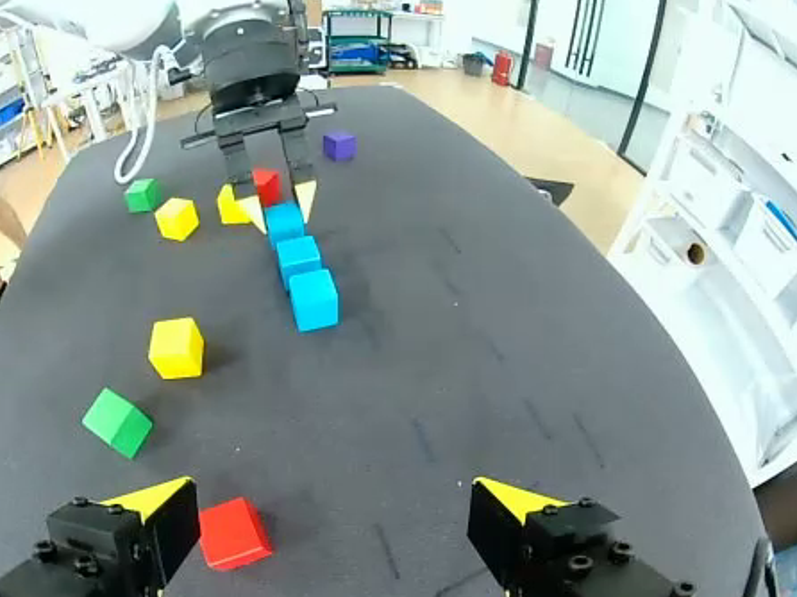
[request] Is the blue cube near (313, 294) narrow enough for fingers limited to a 50 mm opening? Reply YES or NO.
[reply] YES
[request] Relative to the blue cube near (313, 294), tell me if the yellow cube near (176, 342) is right or left in the image.
[reply] left
[request] in the picture, is the yellow cube near (176, 342) down or up relative to the red cube near (234, 542)?
[reply] up
[request] Quick one: in the image, is the green cube near (111, 419) right of the blue cube near (313, 294) or left of it?
[reply] left
[request] Moving the green cube near (111, 419) horizontally to reach the red cube near (234, 542): right or left?
[reply] right
[request] In the image, should the blue cube near (313, 294) move up or down to reach the red cube near (234, 542)?
[reply] down
